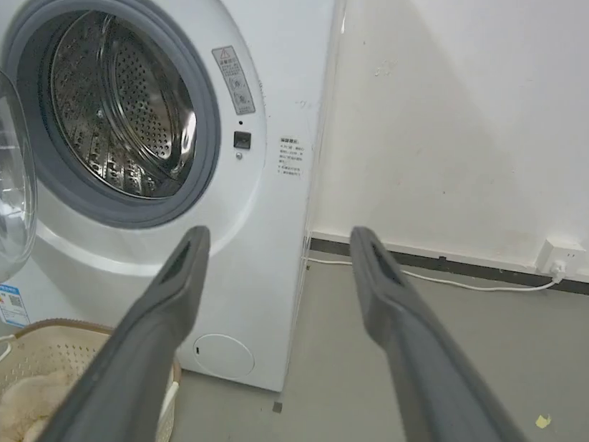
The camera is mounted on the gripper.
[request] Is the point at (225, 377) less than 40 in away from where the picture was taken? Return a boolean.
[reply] True
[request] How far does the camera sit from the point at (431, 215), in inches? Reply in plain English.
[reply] Close to 40.4 in.
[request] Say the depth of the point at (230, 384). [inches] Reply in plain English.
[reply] 26.9 in.
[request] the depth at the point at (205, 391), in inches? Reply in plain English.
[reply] The point at (205, 391) sits about 26.1 in away.
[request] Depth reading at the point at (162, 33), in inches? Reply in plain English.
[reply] Looks like 16.0 in.
